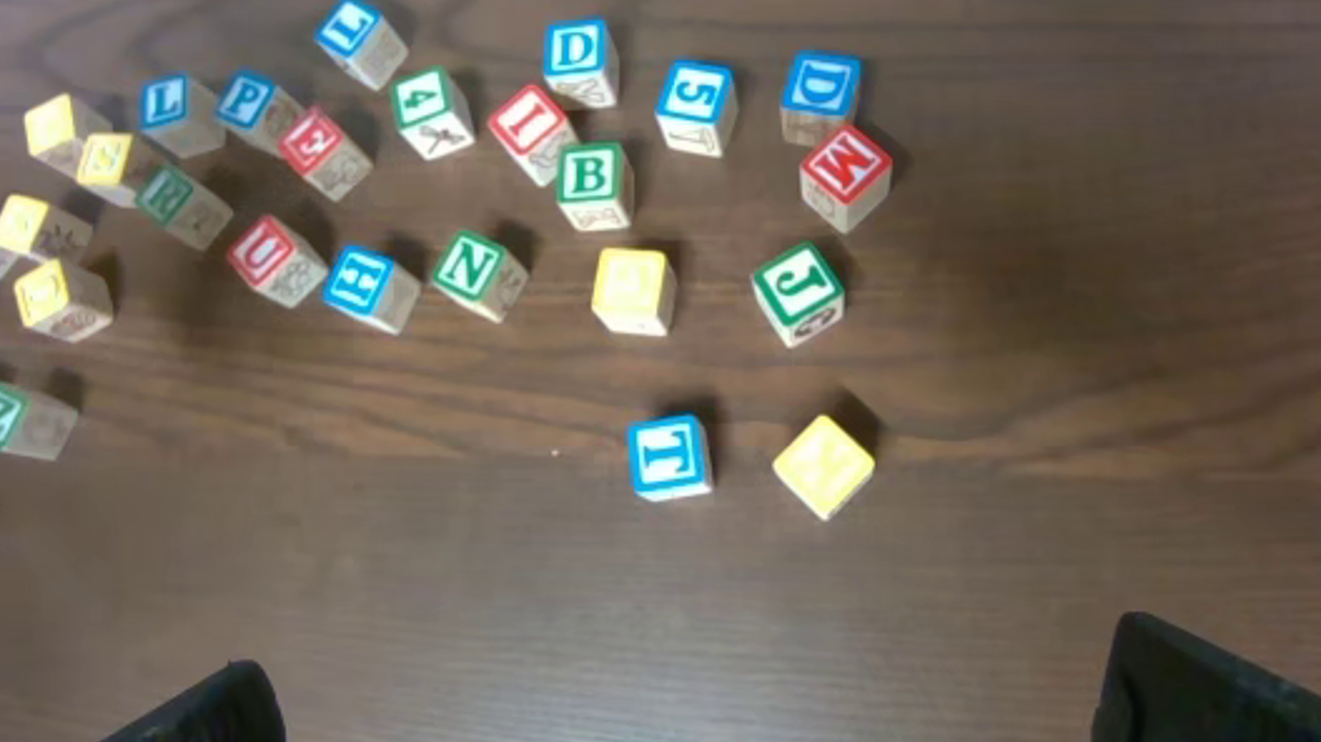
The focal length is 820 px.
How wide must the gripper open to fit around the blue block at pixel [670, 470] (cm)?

3.4 cm.

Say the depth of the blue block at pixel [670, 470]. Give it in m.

0.341 m.

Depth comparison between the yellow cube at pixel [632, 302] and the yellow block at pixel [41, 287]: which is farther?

The yellow block.

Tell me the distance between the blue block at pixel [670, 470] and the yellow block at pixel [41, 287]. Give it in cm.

35.8 cm.

